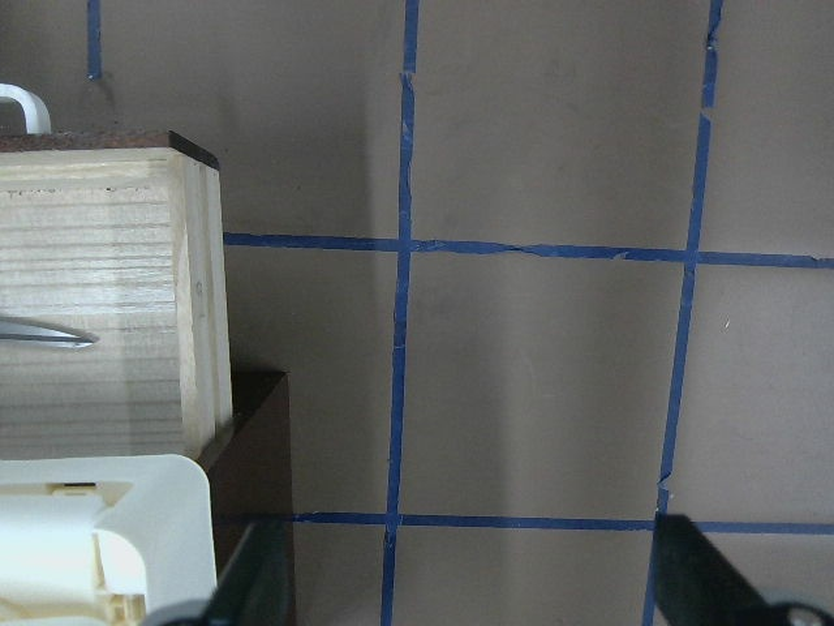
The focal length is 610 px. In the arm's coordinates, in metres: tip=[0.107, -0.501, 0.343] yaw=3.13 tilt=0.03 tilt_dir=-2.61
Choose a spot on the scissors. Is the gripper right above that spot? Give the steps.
Scissors: pixel (50, 335)
Going straight down, the gripper lands at: (425, 342)
Gap right in the picture ≈ -0.239 m
Gap up in the picture ≈ 0.027 m
Picture right, in the arm's axes = (cos(yaw), sin(yaw)) = (cos(3.13), sin(3.13)) = (-1.000, 0.012)
Picture up, in the arm's axes = (-sin(yaw), cos(yaw)) = (-0.012, -1.000)
Move = gap right · picture right + gap up · picture up = -0.239 · (-1.000, 0.012) + 0.027 · (-0.012, -1.000) = (0.239, -0.030) m
New position = tip + move = (0.107, -0.501) + (0.239, -0.030) = (0.346, -0.531) m
Distance to move = √(0.239² + (-0.030)²) = 0.241 m
Lined up (within 0.02 m)? 0.241 ≥ 0.02, so no
